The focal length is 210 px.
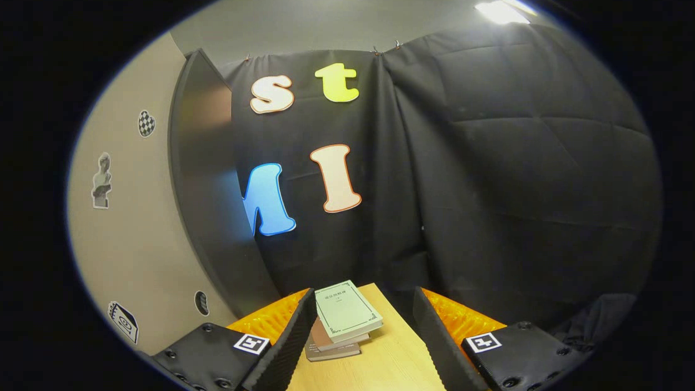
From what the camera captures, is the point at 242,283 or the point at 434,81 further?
the point at 434,81

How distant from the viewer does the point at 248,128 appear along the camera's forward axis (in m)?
0.676

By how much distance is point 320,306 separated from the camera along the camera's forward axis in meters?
0.544

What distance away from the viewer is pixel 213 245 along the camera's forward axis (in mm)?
300

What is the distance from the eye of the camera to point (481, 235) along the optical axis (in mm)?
590

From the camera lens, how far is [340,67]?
0.806 metres

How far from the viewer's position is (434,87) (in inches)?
25.00

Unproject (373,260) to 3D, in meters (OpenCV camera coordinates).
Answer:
(0.116, 0.338, 0.868)

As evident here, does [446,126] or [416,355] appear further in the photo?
[446,126]

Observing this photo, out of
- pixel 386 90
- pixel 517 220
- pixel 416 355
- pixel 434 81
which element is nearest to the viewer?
pixel 416 355

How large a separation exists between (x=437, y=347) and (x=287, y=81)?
0.998 metres

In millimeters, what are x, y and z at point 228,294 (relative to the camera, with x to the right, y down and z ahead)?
(-231, 202, 281)

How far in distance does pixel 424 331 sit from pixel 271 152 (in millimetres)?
771

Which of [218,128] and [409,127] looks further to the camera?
[409,127]

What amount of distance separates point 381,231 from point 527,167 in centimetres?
65.3

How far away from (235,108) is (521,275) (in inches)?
51.92

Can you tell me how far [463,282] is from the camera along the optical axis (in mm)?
644

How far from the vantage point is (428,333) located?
0.087 meters

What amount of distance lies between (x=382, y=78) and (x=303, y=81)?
0.365 m

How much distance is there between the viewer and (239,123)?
0.659 metres

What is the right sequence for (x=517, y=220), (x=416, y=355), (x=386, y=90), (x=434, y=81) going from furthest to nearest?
(x=386, y=90) → (x=434, y=81) → (x=517, y=220) → (x=416, y=355)

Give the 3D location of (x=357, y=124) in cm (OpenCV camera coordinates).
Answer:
(3.9, -35.2, 82.0)

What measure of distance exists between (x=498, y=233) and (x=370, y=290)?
56.7 cm
